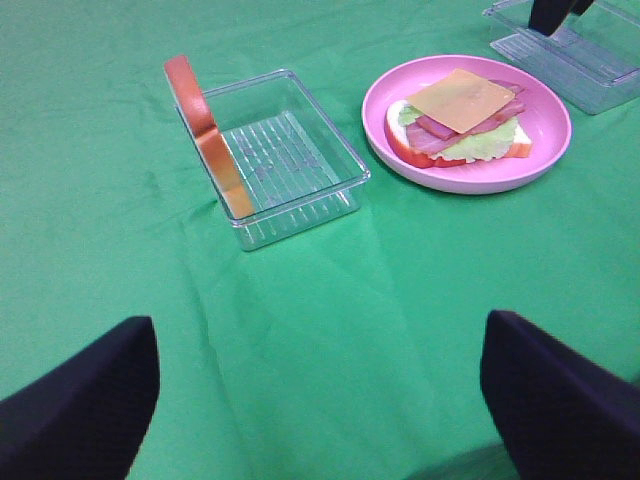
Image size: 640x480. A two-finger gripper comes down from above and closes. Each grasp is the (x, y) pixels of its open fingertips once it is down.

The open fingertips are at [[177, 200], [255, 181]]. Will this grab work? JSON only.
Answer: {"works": false, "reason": "misses"}

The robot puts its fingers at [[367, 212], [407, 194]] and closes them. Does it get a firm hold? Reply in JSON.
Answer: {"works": false, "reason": "slips"}

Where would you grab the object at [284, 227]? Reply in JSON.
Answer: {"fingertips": [[155, 100], [209, 84]]}

